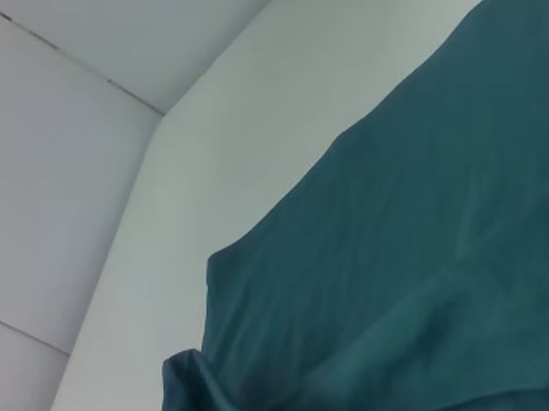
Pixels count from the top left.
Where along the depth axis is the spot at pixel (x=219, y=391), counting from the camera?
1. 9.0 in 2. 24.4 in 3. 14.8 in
2.
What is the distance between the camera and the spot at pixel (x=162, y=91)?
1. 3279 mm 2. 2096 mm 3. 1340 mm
3.
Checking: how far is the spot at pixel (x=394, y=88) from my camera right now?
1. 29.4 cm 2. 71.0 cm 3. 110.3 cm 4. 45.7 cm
2.
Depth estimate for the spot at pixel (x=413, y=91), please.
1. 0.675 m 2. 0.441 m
1.
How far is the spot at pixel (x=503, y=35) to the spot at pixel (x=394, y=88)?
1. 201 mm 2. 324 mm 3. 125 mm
3.
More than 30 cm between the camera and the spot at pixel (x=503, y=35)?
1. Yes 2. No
1.
